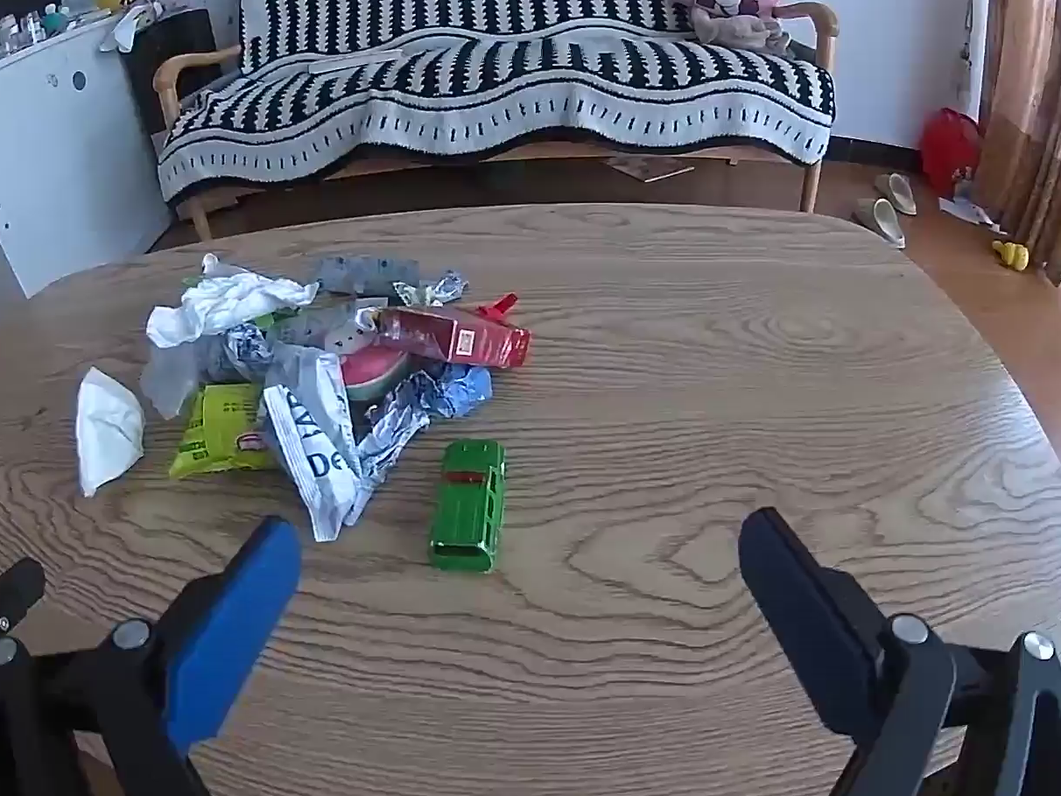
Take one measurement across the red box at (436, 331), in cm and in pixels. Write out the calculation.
True span ≈ 9.8 cm
Edge pixels: (377, 322), (528, 347)
Span in pixels = sqrt((528 - 377)^2 + (347 - 322)^2) = 153 px
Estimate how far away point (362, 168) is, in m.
1.144
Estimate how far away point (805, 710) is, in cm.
18.6
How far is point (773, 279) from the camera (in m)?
0.423
